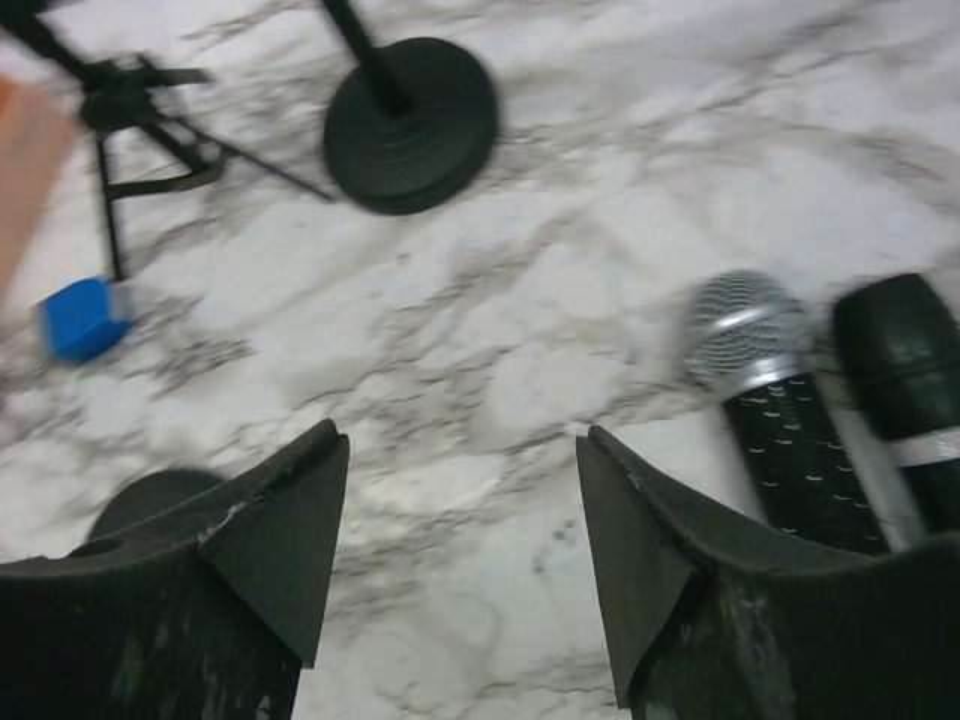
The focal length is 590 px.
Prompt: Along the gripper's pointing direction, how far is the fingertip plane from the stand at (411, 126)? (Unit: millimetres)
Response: 234 millimetres

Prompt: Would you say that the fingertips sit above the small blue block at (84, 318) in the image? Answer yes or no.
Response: no

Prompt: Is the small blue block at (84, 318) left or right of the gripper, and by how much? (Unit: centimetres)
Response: 23.6 centimetres to the left

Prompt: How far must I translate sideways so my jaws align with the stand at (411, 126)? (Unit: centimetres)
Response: 3.4 centimetres to the left

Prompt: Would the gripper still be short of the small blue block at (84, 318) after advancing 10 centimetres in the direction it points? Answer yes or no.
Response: yes

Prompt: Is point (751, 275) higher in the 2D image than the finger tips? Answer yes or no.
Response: yes

